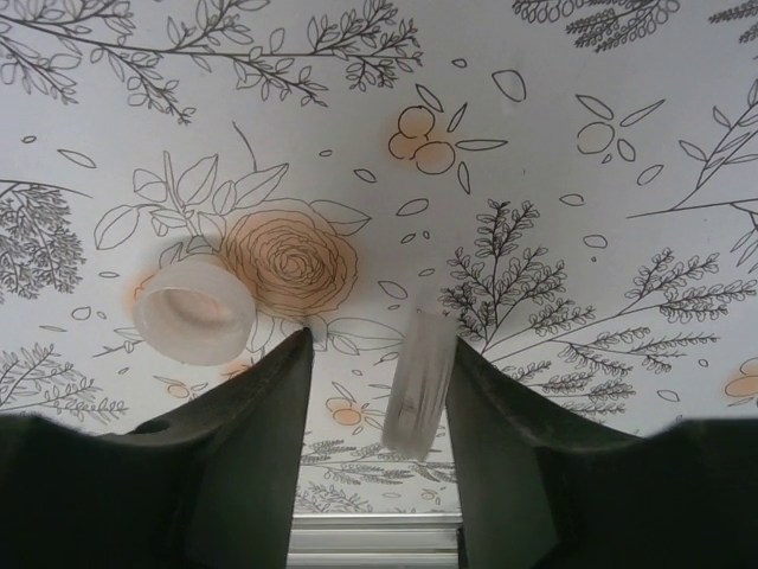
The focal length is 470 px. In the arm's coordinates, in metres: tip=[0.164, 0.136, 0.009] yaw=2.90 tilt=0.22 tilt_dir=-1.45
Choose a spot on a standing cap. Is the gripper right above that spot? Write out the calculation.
Standing cap: pixel (417, 379)
Where the gripper would land: (376, 338)
Gap right in the image ≈ 0.014 m
Gap up in the image ≈ 0.002 m
Image right, in the arm's axes = (cos(yaw), sin(yaw)) = (cos(2.90), sin(2.90)) = (-0.971, 0.239)
Image up, in the arm's axes = (-sin(yaw), cos(yaw)) = (-0.239, -0.971)
Move = gap right × image right + gap up × image up = 0.014 × (-0.971, 0.239) + 0.002 × (-0.239, -0.971) = (-0.014, 0.001) m
New position = tip + move = (0.164, 0.136) + (-0.014, 0.001) = (0.150, 0.137) m
Distance to move = √((-0.014)² + 0.001²) = 0.014 m
Lined up (within 0.02 m)? 0.014 < 0.02, so yes
